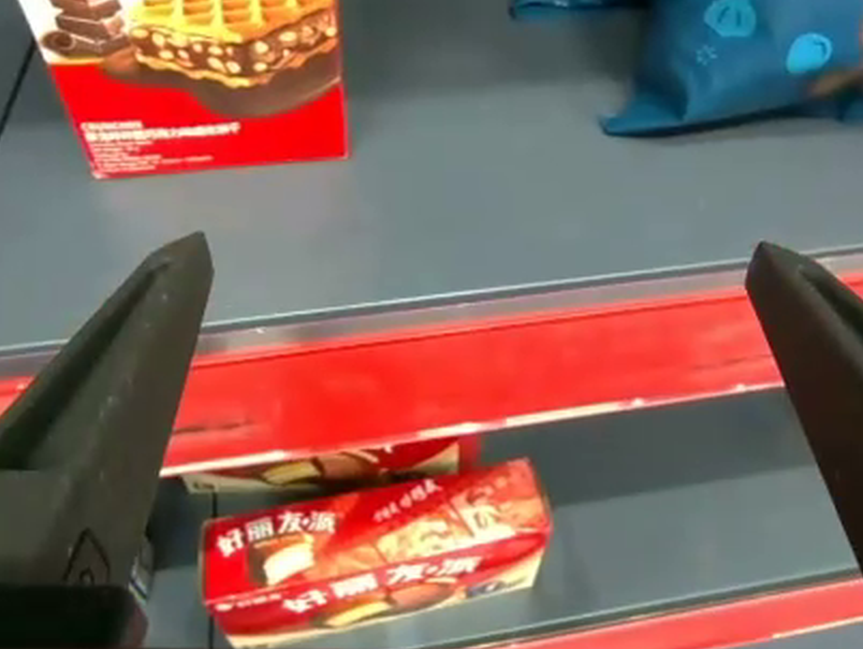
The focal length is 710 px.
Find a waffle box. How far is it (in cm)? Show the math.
Location: (192, 24)
Edges: (34, 37), (338, 20)
Apparent size = √((338 − 34)² + (37 − 20)²) = 304 px
True size ≈ 9.8 cm
Depth = focal length × true size ÷ apparent size = 710 × 9.8 ÷ 304 = 22.9 cm
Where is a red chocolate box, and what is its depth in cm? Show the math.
Location: (372, 540)
Edges: (203, 591), (549, 518)
Apparent size = √((549 − 203)² + (591 − 518)²) = 354 px
True size ≈ 23.7 cm
Depth = focal length × true size ÷ apparent size = 710 × 23.7 ÷ 354 = 47.5 cm
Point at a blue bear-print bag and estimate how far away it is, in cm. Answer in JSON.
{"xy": [846, 3], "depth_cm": 24.6}
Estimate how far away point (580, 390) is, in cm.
24.0
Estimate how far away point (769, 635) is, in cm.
61.4
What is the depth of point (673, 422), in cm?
65.7
